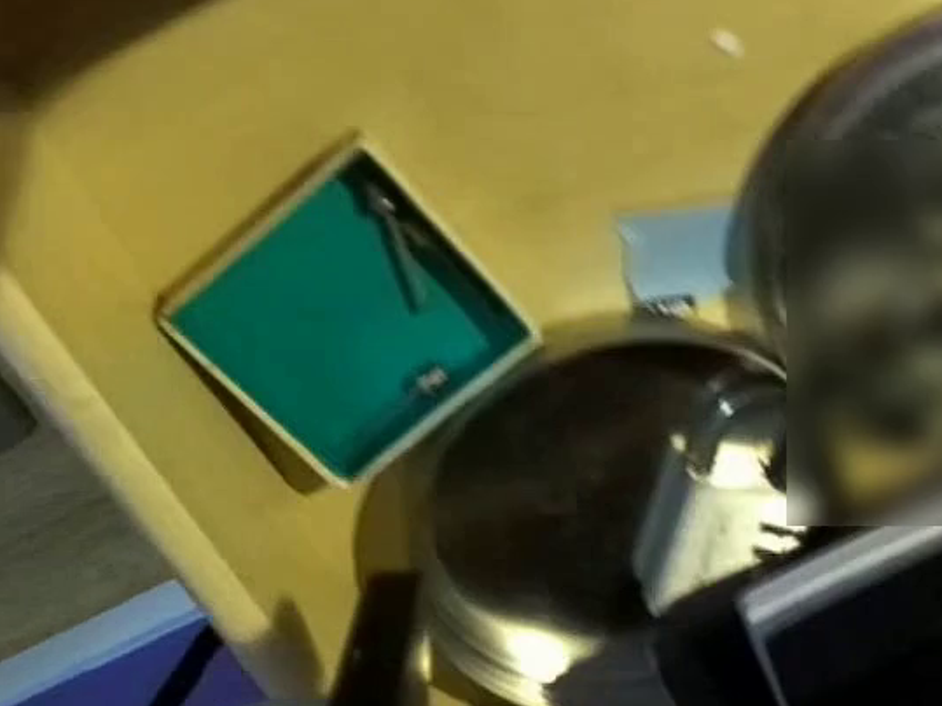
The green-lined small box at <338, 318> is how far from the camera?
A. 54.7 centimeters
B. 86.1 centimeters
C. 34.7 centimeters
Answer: C.
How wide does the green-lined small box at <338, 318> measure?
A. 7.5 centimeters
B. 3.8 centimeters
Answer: A.
